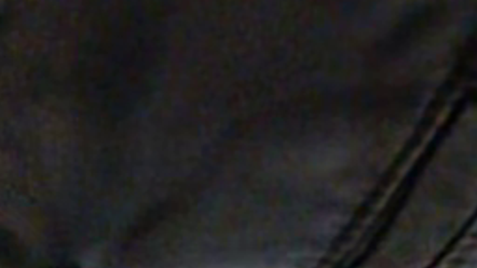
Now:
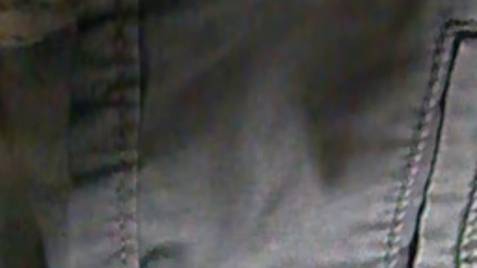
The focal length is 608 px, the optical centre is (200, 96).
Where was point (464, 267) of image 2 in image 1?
out of view
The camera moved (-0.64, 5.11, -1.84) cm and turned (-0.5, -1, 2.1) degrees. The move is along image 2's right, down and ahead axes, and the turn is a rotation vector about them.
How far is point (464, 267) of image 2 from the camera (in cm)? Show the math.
In image 1: out of view, so can't triangulate
Depth by eye ≈ 14.6 cm
